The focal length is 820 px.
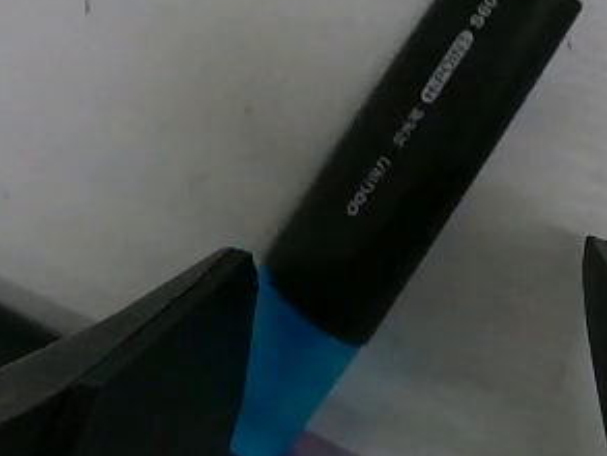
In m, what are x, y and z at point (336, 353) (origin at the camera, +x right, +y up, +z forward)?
(0.007, -0.023, 0.158)

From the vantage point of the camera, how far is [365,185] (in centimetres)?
14.9

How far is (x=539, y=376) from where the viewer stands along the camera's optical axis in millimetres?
161

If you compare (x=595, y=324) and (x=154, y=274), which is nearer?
(x=595, y=324)

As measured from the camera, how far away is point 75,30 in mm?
176

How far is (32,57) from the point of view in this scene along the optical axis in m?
0.180

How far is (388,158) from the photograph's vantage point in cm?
14.7

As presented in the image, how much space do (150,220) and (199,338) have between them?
0.064 meters

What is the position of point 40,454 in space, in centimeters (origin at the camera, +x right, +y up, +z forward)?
(-2.3, -2.0, 7.9)

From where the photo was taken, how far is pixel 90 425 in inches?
3.44

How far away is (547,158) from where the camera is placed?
15.1 cm

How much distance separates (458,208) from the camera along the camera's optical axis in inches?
6.24

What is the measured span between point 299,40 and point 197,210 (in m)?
0.041

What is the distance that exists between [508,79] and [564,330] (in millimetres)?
51

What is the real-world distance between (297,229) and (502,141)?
0.042 metres

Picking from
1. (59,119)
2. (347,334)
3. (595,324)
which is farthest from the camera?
(59,119)

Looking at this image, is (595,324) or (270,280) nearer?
(595,324)

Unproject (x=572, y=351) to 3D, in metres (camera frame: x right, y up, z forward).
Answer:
(0.053, -0.024, 0.158)

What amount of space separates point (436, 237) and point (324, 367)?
1.27 inches

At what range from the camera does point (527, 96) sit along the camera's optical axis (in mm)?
150

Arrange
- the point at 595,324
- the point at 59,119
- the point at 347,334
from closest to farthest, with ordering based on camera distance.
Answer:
the point at 595,324
the point at 347,334
the point at 59,119

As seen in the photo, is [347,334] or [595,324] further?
[347,334]

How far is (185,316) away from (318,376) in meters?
0.051
